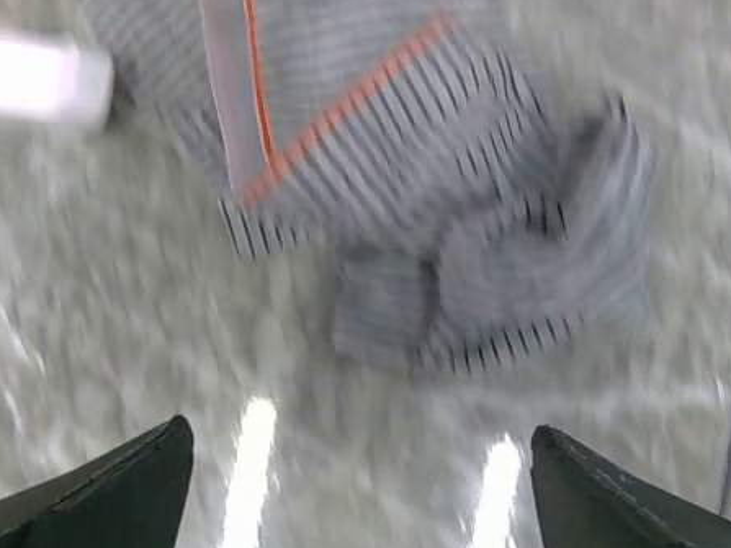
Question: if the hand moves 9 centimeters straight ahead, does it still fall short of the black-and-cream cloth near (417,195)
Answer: yep

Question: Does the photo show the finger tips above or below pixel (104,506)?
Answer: In the photo, the finger tips are above pixel (104,506).

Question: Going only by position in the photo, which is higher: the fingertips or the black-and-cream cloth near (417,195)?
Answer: The black-and-cream cloth near (417,195) is higher in the photo.

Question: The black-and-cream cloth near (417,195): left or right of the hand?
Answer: Hmm, right.

